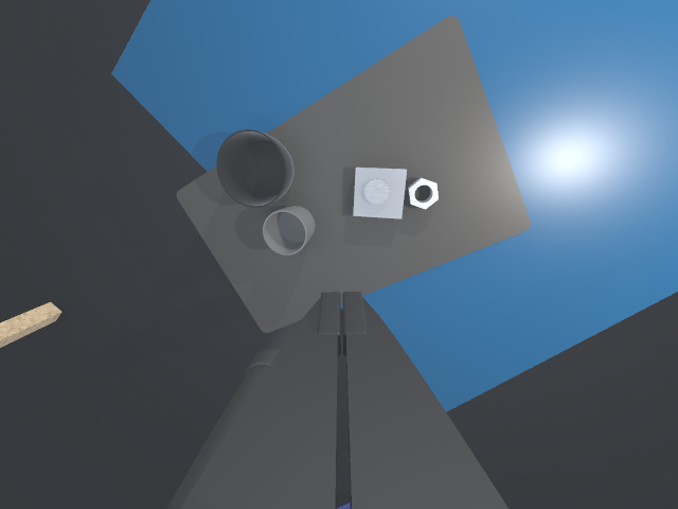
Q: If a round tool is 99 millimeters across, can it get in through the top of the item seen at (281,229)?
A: No
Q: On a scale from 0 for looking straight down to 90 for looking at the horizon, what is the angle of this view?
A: About 21 deg
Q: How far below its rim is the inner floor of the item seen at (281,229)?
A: About 52 millimeters
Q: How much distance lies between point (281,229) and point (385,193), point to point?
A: About 179 millimeters
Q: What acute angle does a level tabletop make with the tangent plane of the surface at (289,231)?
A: About 1 deg
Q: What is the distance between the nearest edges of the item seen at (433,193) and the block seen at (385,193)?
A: About 5 millimeters
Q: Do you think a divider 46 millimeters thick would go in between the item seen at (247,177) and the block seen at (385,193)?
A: Yes
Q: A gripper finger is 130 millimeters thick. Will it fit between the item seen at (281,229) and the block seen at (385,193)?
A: No
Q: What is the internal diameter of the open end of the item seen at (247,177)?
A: About 99 millimeters
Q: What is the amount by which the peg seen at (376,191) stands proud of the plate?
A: About 7 millimeters
